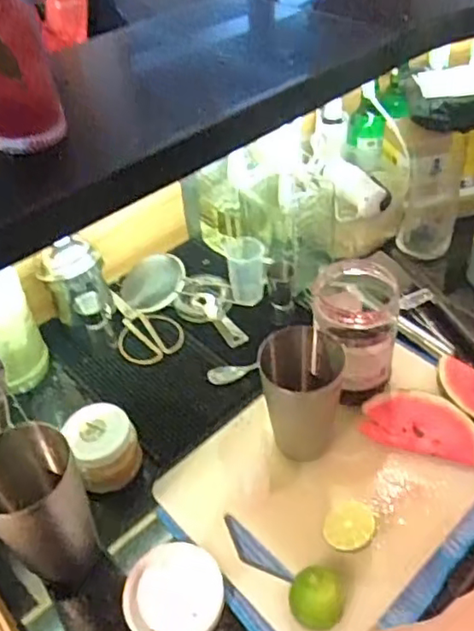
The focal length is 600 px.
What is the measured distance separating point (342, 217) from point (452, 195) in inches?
10.07

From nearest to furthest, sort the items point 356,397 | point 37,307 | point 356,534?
point 356,534, point 356,397, point 37,307

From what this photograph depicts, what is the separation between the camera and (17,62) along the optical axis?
1.639ft

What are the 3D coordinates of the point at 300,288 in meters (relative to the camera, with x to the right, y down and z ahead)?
(0.092, -0.040, 0.871)

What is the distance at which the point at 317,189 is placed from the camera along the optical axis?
0.819m

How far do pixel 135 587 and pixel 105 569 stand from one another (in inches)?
2.04

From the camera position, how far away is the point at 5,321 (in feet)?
2.347

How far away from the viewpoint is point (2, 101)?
20.67 inches

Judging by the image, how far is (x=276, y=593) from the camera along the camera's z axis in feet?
1.859

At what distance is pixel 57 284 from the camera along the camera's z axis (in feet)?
2.505

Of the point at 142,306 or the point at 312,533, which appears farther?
the point at 142,306

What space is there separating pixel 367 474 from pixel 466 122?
1.802ft

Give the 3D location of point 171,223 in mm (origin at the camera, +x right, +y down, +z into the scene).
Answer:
(-108, -152, 986)

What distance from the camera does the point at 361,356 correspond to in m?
0.643

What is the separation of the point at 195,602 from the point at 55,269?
0.416m

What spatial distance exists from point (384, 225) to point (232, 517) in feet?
1.711

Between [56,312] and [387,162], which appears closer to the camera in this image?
[56,312]

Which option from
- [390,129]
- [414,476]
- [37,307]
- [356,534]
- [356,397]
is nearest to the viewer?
[356,534]

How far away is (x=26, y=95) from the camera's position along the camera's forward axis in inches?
20.59

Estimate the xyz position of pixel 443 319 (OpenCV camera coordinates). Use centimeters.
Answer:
(27.5, 0.5, 79.8)

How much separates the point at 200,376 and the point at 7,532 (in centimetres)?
34.8

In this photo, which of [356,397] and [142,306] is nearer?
[356,397]

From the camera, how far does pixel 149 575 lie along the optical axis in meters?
0.587
